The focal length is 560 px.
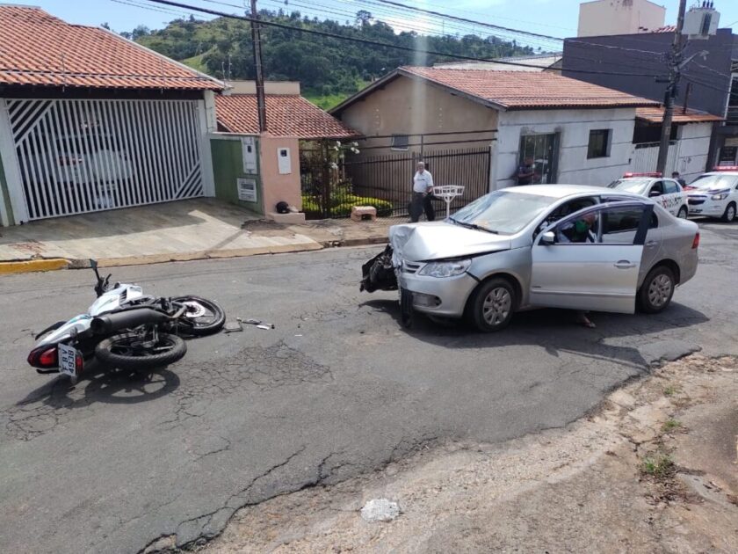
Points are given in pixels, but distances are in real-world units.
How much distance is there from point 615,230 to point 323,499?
515 centimetres

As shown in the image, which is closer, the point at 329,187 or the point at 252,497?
the point at 252,497

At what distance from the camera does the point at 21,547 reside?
121 inches

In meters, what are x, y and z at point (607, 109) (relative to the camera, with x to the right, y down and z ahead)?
(8.99, -6.31, 21.23)

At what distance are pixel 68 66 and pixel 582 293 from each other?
1192cm

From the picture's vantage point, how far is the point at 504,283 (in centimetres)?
647

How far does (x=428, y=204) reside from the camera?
14742mm

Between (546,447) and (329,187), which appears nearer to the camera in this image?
(546,447)

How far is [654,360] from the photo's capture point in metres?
6.06

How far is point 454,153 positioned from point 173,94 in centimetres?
882

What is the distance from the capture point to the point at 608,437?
4535 mm

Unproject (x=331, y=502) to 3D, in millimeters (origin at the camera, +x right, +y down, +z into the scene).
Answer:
(-238, 1439, 3598)

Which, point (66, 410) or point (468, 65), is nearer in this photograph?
point (66, 410)

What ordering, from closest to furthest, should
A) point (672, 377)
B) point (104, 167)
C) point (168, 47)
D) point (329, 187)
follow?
point (672, 377), point (104, 167), point (329, 187), point (168, 47)

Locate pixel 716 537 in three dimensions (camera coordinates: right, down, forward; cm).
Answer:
(209, 157, 339)

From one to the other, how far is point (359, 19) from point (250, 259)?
25.4 feet

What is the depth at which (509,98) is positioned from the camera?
1780 centimetres

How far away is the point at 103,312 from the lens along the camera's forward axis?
16.0 ft

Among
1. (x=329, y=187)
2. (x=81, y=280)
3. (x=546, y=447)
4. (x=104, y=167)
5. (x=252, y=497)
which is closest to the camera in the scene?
(x=252, y=497)

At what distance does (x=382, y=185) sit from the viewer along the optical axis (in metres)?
20.3

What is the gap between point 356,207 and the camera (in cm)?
1550

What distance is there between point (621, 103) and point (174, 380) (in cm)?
2094

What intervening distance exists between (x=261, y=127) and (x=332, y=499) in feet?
38.2
